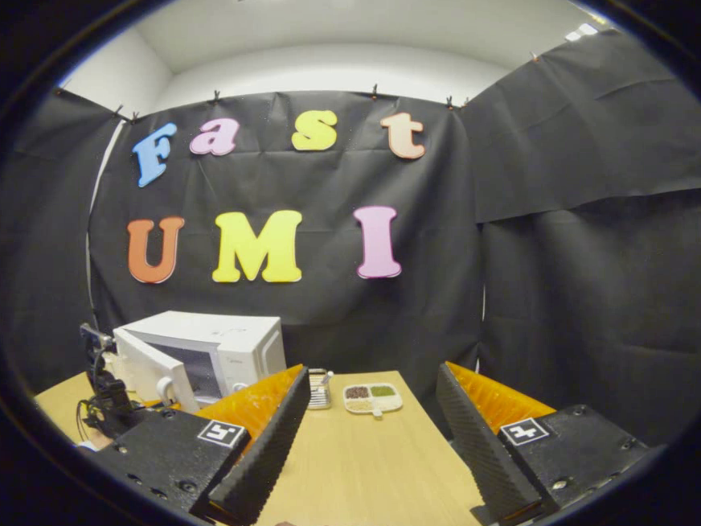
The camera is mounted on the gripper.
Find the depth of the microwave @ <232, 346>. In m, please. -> Roughly 0.471 m from the viewpoint.
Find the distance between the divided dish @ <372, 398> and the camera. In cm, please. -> Close to 61.0 cm.
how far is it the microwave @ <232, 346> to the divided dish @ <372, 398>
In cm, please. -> Around 39.9 cm.
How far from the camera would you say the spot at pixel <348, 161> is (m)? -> I'd estimate 0.983 m.
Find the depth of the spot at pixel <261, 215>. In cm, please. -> Looks like 94.5 cm.
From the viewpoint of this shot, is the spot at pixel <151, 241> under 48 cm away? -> No.
